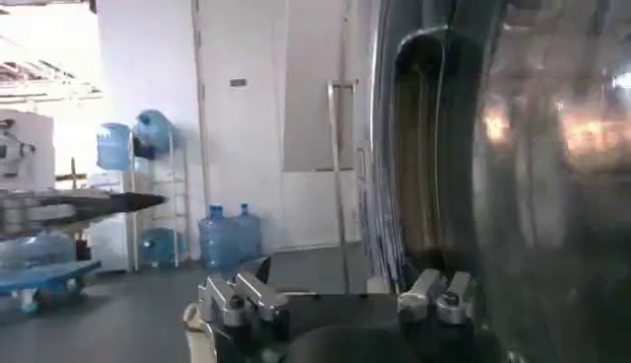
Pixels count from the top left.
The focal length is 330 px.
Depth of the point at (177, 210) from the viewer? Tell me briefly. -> Looks like 11.6 ft.
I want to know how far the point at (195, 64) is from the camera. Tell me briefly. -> 12.0 ft.
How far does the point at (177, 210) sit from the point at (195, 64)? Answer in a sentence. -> I'd say 5.4 ft.
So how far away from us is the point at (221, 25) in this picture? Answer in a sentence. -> The camera is 12.1 ft from the point at (221, 25).
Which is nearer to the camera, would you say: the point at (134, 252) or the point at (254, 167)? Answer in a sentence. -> The point at (134, 252) is closer to the camera.
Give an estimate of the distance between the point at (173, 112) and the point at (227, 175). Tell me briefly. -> About 3.0 ft.
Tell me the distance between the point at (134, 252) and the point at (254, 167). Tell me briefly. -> Just about 4.9 ft.
